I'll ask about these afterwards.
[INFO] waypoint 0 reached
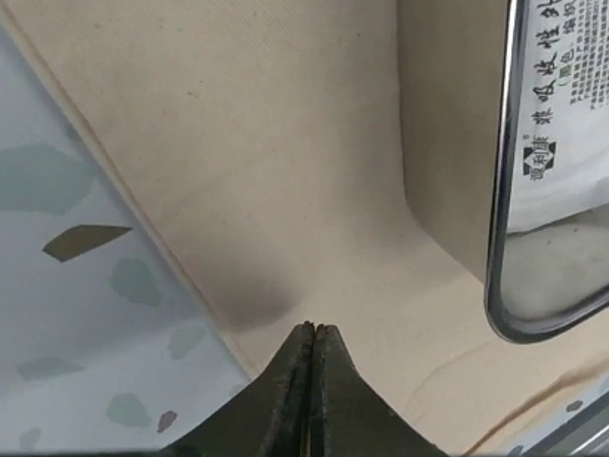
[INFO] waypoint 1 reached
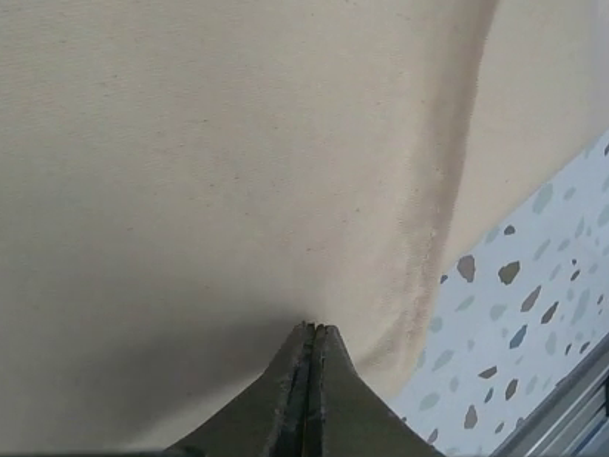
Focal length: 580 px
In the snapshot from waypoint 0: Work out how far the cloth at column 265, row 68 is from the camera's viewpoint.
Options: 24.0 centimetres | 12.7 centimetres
12.7 centimetres
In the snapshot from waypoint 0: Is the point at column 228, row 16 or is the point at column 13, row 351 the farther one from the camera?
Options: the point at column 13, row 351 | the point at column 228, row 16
the point at column 13, row 351
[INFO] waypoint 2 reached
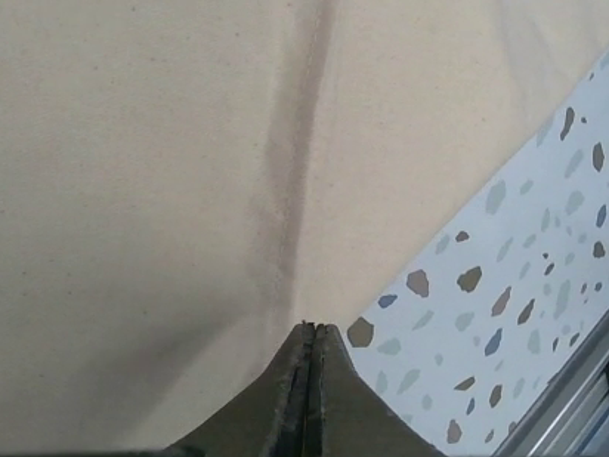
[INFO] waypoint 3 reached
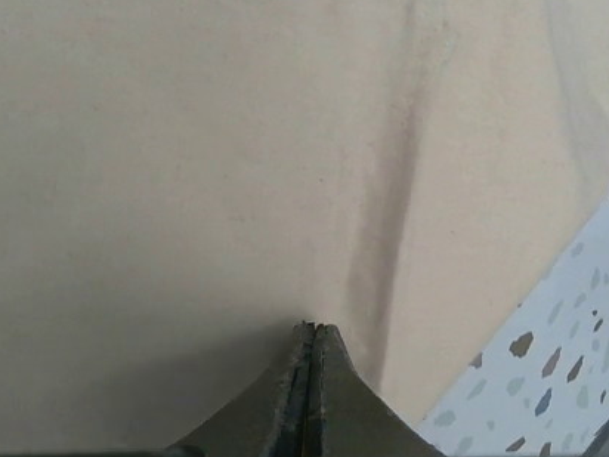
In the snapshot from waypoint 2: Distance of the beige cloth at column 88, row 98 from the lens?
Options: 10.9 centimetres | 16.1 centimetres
16.1 centimetres
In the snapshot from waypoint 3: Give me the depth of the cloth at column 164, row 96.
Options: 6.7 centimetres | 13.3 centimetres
13.3 centimetres
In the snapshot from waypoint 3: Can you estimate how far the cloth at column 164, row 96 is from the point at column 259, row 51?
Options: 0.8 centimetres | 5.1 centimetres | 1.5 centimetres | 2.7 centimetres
2.7 centimetres
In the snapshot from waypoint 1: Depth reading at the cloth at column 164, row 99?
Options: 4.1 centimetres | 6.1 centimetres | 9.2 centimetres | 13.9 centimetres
13.9 centimetres
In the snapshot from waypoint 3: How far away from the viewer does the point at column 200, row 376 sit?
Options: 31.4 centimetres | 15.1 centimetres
15.1 centimetres
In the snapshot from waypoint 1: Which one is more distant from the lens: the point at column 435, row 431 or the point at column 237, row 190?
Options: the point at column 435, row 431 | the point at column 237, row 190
the point at column 435, row 431
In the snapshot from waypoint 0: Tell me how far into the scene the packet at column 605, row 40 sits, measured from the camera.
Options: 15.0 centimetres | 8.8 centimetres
15.0 centimetres
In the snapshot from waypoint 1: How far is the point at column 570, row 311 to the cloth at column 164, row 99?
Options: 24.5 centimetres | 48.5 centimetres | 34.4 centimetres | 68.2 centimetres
34.4 centimetres
